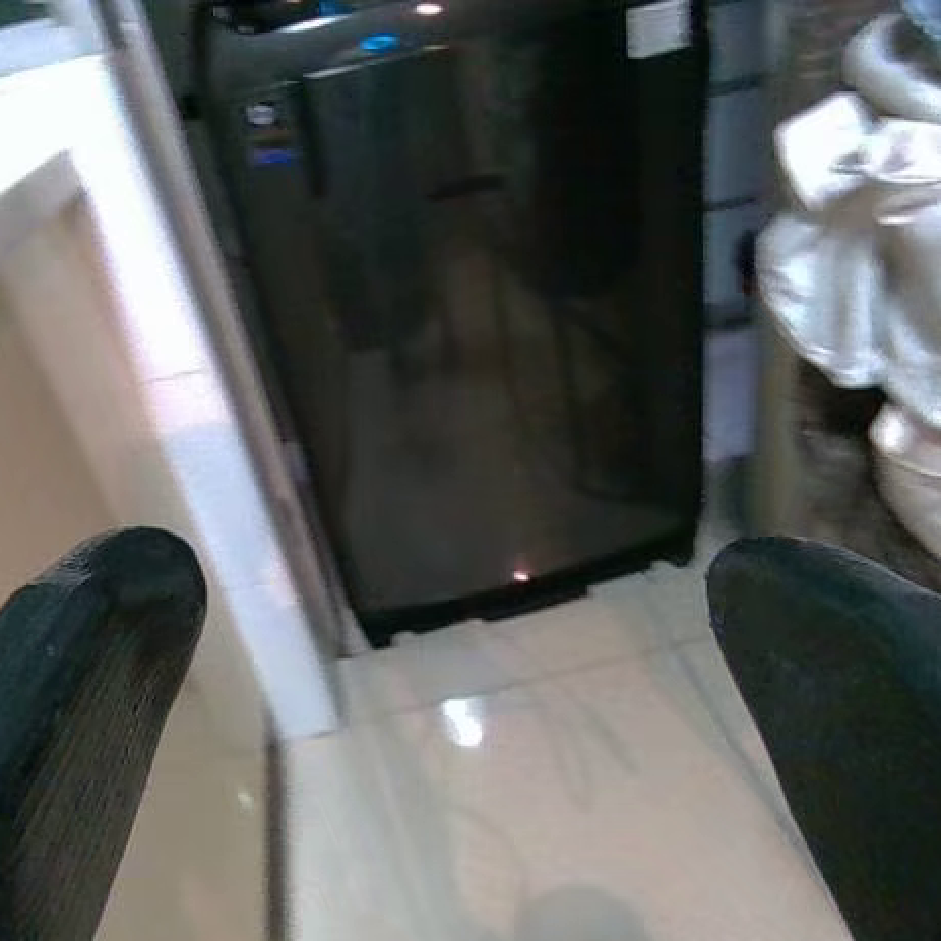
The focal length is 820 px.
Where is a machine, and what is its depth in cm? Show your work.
Location: (486, 324)
Edge pixels: (246, 323), (702, 323)
Size in pixels = 702 - 246 = 456 px
Physical size: about 58.4 cm
Depth = focal length * physical size / size in pixels = 820 * 58.4 / 456 = 105.0 cm
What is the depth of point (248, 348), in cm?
96.8
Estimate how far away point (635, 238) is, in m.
1.00
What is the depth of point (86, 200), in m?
0.74
